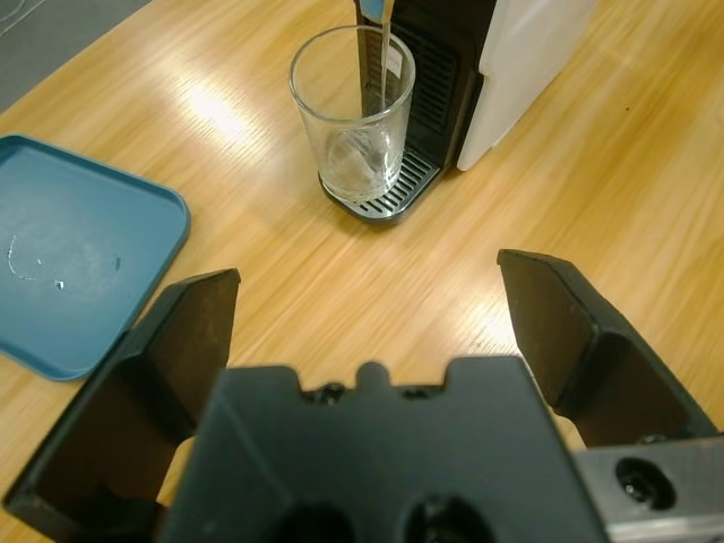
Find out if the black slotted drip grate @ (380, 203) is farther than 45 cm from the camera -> no
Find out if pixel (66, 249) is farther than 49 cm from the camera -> no
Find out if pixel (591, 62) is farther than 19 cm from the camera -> yes
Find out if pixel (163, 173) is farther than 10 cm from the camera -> yes
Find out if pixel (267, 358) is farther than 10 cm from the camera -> yes
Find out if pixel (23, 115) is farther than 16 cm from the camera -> yes
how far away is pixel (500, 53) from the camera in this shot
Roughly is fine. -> 18 cm
